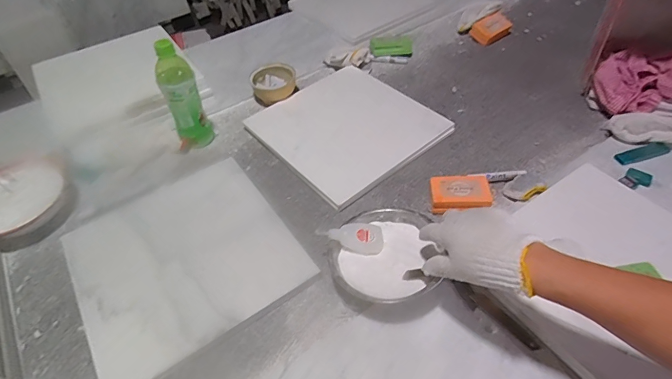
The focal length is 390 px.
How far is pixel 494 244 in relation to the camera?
1.301 ft

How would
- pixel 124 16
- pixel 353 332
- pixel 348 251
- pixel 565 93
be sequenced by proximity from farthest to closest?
1. pixel 124 16
2. pixel 565 93
3. pixel 348 251
4. pixel 353 332

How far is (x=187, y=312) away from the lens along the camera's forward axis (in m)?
0.532

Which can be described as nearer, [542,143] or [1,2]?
[542,143]

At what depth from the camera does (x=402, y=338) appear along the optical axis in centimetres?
50.0

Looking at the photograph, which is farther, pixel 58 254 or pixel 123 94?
pixel 123 94

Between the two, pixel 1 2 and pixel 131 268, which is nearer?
pixel 131 268

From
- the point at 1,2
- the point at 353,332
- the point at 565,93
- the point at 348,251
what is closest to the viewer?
the point at 353,332

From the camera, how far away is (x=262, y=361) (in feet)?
1.636

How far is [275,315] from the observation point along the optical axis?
538 millimetres

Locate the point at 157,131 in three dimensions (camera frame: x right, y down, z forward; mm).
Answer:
(-344, -112, 753)

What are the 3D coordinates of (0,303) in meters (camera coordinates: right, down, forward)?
(-0.454, 0.154, 0.530)

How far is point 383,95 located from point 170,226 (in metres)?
0.493

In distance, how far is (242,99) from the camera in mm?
894

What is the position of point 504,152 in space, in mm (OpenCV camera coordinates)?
(313, -68, 725)

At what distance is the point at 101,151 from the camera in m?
0.727

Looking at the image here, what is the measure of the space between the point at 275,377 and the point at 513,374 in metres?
0.291

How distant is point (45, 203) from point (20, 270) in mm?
118

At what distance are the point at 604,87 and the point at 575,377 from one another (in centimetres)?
56.7

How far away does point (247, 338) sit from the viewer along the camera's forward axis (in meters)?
0.516

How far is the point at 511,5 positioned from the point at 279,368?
3.624ft

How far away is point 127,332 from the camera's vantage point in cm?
51.7

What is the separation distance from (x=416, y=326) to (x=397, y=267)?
8.1cm
